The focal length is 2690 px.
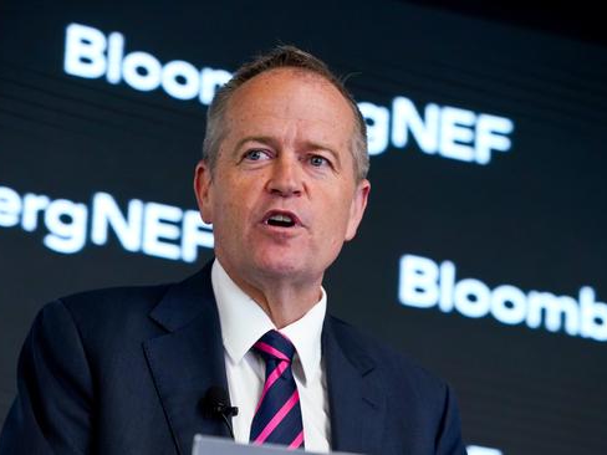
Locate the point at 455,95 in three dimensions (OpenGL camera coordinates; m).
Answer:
(0.47, 0.41, -8.37)

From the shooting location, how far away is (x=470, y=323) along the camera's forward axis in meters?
8.11

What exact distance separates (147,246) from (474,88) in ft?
4.58

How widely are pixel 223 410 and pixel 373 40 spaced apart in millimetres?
4083

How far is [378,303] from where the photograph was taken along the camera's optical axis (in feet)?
26.1

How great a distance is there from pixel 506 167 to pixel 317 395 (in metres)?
3.76

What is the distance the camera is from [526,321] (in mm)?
8194

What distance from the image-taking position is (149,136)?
773 centimetres

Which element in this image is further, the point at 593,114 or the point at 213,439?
the point at 593,114

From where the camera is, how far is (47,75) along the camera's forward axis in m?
7.61

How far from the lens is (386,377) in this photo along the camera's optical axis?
498 centimetres

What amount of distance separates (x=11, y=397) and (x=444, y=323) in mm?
1461

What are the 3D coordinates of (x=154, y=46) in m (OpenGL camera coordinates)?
(-0.43, 0.53, -7.81)

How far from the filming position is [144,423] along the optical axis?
439cm

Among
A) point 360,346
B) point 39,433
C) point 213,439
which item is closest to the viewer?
point 213,439

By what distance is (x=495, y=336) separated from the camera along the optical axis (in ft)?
26.7

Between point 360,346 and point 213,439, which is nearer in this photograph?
point 213,439

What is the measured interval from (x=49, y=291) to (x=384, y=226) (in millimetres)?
1189

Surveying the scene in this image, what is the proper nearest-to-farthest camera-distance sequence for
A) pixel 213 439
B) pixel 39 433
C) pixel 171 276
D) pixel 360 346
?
1. pixel 213 439
2. pixel 39 433
3. pixel 360 346
4. pixel 171 276

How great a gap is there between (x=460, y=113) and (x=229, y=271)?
3.55 m

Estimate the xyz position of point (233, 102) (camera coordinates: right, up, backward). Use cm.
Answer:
(-13, 23, -502)

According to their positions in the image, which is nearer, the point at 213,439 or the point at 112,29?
the point at 213,439

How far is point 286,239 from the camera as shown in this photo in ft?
15.5
